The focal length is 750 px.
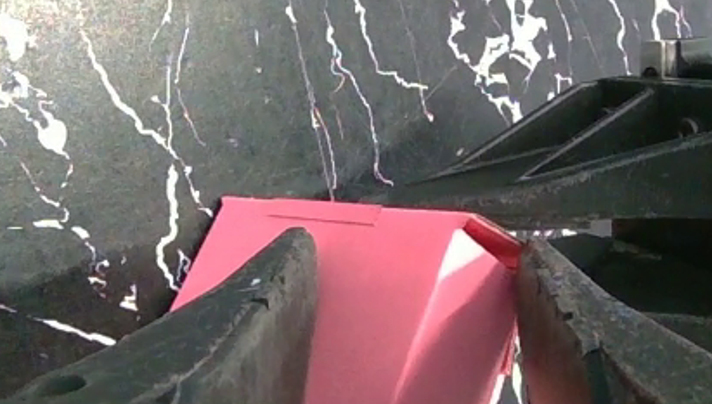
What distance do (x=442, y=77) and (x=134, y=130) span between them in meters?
0.102

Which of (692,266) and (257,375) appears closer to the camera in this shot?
(257,375)

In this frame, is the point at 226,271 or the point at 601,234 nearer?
the point at 226,271

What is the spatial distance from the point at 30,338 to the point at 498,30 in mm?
171

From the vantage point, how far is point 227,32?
0.626 ft

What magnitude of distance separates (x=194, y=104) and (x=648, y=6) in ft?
0.715

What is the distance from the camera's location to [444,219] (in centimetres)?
14.1

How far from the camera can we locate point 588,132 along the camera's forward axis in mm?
180

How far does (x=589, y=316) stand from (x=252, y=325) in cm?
4.3

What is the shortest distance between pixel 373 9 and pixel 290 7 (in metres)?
0.029

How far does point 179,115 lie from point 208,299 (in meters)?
0.087

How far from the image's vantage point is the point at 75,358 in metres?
0.175

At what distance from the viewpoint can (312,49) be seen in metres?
0.207

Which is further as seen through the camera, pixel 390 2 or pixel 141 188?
pixel 390 2

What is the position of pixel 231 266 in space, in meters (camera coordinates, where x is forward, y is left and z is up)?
(0.175, 0.028, -0.014)

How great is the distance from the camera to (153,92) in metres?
0.180

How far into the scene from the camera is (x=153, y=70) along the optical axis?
0.590 ft

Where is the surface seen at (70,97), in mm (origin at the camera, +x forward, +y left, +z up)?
(169, 62, 23)

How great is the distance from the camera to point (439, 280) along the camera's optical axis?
134mm

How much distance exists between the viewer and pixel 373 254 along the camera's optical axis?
0.145m

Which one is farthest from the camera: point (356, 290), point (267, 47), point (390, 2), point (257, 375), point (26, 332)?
point (390, 2)

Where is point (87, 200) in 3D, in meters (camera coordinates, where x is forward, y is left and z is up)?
(0.173, 0.059, 0.001)

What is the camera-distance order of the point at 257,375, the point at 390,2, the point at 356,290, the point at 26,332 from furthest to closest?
the point at 390,2, the point at 26,332, the point at 356,290, the point at 257,375
